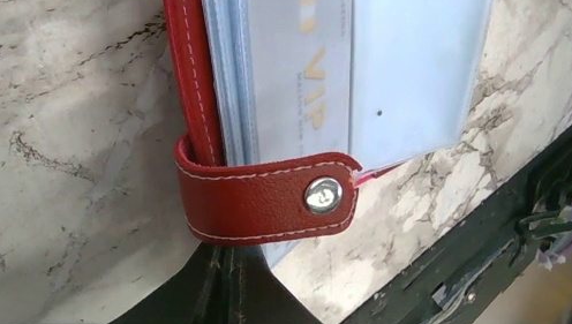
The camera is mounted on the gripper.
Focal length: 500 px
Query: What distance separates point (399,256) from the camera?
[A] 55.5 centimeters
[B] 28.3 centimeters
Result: [B]
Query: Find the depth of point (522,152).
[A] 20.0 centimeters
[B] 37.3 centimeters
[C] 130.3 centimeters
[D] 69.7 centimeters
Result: [B]
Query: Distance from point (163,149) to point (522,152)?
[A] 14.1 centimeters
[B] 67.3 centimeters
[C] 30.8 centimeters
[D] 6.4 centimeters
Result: [C]
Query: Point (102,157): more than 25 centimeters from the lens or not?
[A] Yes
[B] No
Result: [B]
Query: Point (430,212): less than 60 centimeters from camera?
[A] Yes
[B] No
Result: [A]
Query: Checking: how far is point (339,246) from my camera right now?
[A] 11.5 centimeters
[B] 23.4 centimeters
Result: [B]
